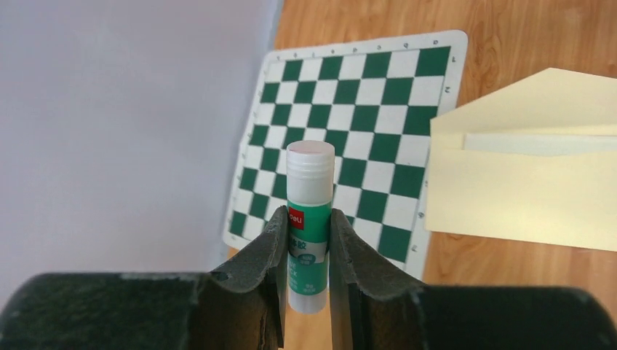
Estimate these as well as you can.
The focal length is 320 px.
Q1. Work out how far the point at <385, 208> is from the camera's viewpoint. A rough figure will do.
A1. It's 15 inches away.

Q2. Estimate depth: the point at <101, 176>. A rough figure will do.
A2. Around 15 inches.

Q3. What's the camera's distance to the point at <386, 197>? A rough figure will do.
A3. About 15 inches.

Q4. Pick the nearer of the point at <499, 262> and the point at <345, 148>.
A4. It's the point at <499, 262>.

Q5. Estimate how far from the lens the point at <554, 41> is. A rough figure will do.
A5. The depth is 12 inches.

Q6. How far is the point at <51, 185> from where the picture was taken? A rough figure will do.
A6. That's 14 inches.

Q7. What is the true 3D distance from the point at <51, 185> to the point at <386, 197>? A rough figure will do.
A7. I get 15 inches.

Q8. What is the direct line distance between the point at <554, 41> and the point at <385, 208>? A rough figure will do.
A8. Estimated: 10 inches.

